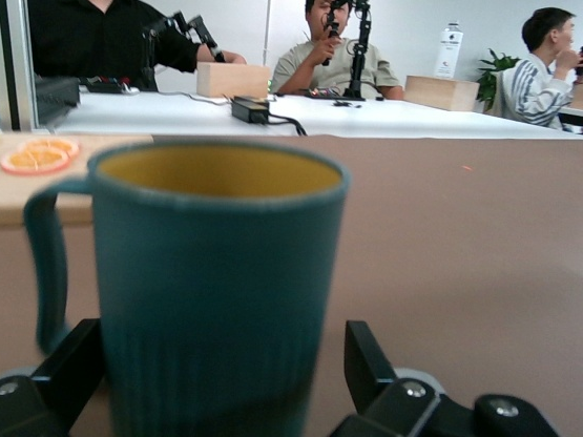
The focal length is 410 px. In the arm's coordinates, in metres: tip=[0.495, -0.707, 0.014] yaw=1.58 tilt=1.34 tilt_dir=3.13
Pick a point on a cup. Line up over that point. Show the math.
Cup: at (215, 231)
Going straight down, the gripper lands at: (222, 379)
Offset right in the image ~ -0.002 m
Offset up in the image ~ -0.048 m (measured parallel to the ground, though from here the point appears above the landing spot)
Image right, in the arm's axes = (cos(yaw), sin(yaw)) = (cos(1.58), sin(1.58)) = (-0.009, 1.000)
Image up, in the arm's axes = (-sin(yaw), cos(yaw)) = (-1.000, -0.009)
Move = offset right * image right + offset up * image up = -0.002 * (-0.009, 1.000) + (-0.048) * (-1.000, -0.009) = (0.048, -0.002) m
Target = tip + move = (0.495, -0.707) + (0.048, -0.002) = (0.543, -0.709) m
Distance to move = sqrt(0.048**2 + (-0.002)**2) = 0.048 m
Already lined up (within 0.02 m)? 0.048 >= 0.02, so no
